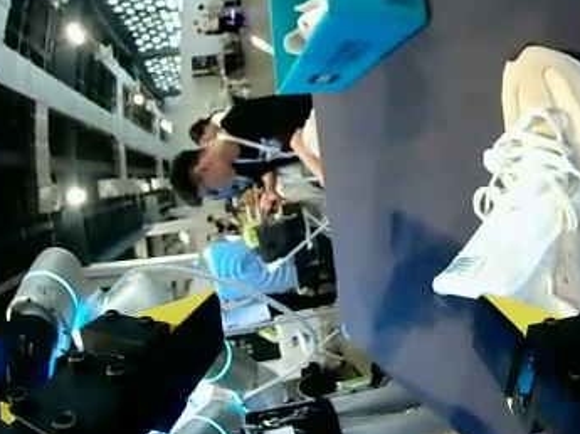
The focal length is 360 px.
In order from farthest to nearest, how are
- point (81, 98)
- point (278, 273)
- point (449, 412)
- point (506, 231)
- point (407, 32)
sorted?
point (81, 98) > point (278, 273) > point (449, 412) > point (407, 32) > point (506, 231)

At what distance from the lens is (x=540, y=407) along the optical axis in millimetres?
59

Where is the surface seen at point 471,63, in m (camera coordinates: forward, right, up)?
(0.327, 0.198, 0.169)

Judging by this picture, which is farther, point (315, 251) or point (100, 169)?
point (100, 169)

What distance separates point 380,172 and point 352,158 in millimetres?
137

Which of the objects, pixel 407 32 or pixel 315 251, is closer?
pixel 407 32

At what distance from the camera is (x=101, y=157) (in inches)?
293.88

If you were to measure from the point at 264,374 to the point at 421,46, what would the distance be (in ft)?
2.252

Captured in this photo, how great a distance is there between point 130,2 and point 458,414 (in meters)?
8.948

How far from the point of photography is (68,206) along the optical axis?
6.590m

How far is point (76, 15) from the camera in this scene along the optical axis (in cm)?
609.7

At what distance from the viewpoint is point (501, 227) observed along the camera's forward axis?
182 mm

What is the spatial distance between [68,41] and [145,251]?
5049 millimetres

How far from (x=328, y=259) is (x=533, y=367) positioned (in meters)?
3.259

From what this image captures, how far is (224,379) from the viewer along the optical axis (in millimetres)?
623

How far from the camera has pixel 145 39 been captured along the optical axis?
7227 mm

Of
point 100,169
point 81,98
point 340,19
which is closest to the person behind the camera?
point 340,19

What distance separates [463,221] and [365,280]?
0.406 m

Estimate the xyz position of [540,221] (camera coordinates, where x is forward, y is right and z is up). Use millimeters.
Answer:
(166, 141, -7)

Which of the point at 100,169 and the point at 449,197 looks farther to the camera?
the point at 100,169

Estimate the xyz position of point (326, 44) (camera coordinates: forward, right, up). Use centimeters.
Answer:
(45.2, 4.7, 24.1)

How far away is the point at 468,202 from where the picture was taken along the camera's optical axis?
38.6cm

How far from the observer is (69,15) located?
19.402ft
